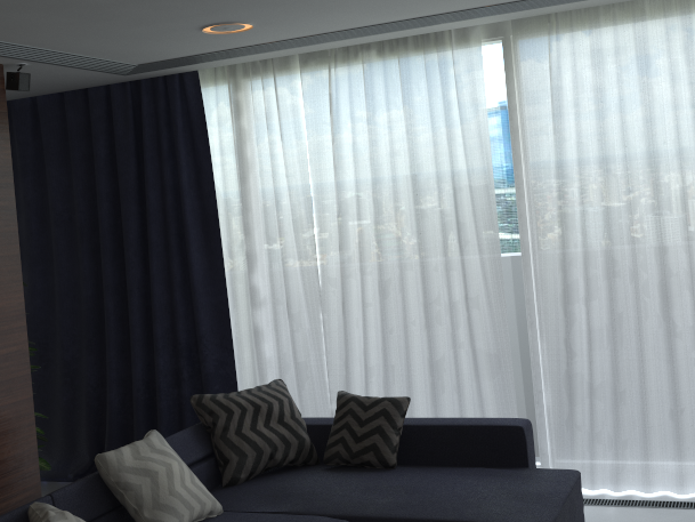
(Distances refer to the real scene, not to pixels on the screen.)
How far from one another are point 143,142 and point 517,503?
10.7 ft

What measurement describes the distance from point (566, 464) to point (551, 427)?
21 centimetres

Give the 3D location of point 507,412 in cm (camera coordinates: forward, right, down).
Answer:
(568, 88, 84)

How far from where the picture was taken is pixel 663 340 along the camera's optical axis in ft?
17.3

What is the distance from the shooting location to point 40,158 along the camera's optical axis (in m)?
6.66

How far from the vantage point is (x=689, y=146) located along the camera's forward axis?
5183mm

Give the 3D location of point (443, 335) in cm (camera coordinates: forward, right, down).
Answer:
(580, 54, 42)

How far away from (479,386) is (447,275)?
638mm

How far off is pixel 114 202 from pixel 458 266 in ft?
7.53

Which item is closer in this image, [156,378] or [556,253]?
[556,253]

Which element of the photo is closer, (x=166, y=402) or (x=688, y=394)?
(x=688, y=394)

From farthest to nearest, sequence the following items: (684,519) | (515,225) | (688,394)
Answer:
(515,225)
(688,394)
(684,519)

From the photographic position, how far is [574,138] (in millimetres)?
5383

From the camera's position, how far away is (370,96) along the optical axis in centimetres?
577

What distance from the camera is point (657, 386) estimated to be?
211 inches

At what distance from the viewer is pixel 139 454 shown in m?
4.35

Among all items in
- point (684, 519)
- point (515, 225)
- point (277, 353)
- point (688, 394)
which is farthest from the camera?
point (277, 353)

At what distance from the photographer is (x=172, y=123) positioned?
6215 millimetres

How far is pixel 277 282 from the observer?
6.14 metres

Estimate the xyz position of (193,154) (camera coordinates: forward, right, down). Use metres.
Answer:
(6.23, -0.96, -0.66)

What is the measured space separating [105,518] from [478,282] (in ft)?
8.12

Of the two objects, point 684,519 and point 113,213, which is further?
point 113,213

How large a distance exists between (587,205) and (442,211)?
0.80 metres
